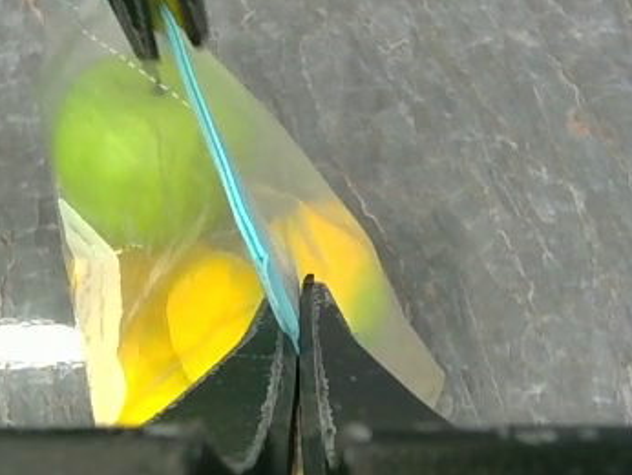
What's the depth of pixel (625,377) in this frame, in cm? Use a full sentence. Measured from the camera, pixel (625,377) is 43.9 centimetres away.
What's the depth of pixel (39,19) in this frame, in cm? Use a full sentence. Measured from the camera, pixel (39,19) is 46.1 centimetres away.
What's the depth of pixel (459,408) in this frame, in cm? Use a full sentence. Measured from the camera, pixel (459,408) is 41.4 centimetres away.
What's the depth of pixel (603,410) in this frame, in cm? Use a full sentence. Measured from the camera, pixel (603,410) is 42.8 centimetres away.
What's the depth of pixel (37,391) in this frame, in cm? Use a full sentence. Measured from the camera, pixel (37,391) is 37.9 centimetres away.
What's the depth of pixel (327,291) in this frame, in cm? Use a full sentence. Measured from the camera, pixel (327,291) is 14.5 centimetres away.
